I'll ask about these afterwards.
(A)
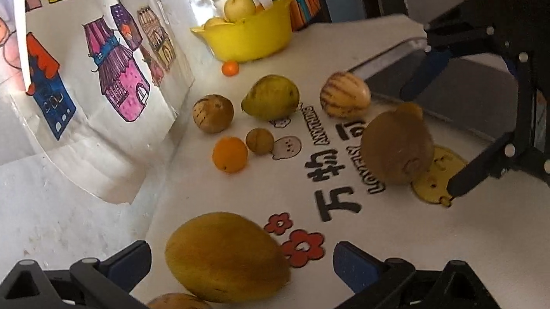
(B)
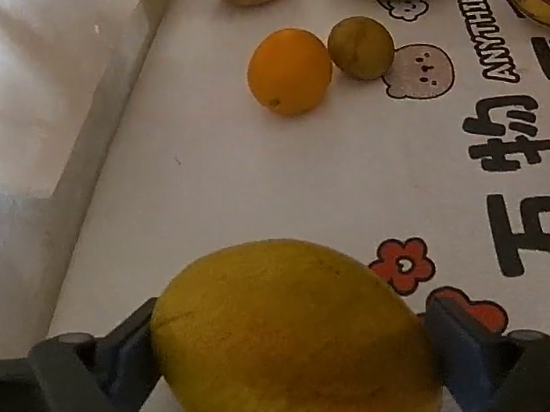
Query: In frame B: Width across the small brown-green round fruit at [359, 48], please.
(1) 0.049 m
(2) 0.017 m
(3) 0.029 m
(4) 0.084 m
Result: (3) 0.029 m
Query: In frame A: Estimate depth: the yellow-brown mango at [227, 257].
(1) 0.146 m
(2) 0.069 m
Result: (1) 0.146 m
